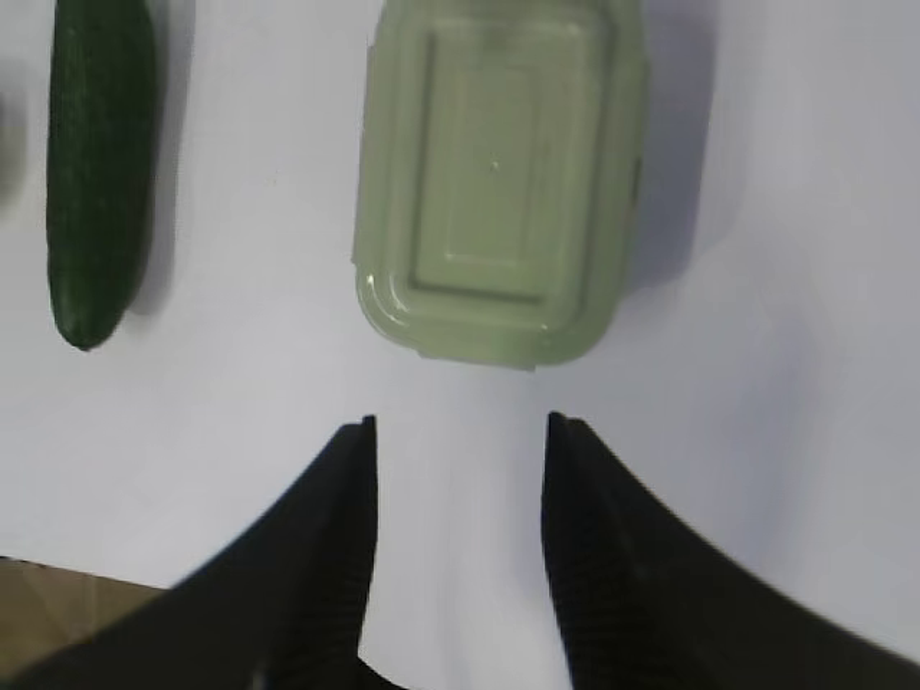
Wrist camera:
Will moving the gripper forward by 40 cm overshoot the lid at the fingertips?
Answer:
yes
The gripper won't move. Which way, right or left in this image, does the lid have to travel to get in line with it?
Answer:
left
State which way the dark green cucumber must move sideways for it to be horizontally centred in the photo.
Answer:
right
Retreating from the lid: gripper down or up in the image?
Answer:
down
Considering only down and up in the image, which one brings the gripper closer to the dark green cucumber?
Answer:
up
